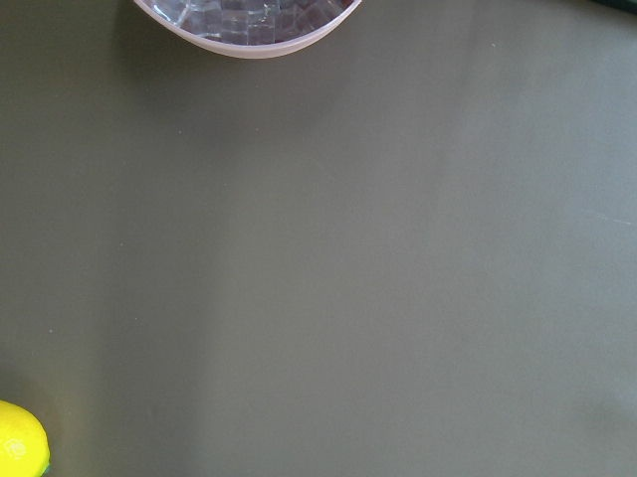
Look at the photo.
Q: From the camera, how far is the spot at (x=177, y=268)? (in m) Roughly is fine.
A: Looks like 0.40 m.
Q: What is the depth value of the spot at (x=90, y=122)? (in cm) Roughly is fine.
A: 39 cm from the camera.
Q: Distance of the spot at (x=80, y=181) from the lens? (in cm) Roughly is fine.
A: Depth: 39 cm.
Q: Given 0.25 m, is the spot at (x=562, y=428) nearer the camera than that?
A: No
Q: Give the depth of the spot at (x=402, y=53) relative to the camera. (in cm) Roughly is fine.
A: I'd say 41 cm.
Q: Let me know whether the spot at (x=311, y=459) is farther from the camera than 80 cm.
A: No
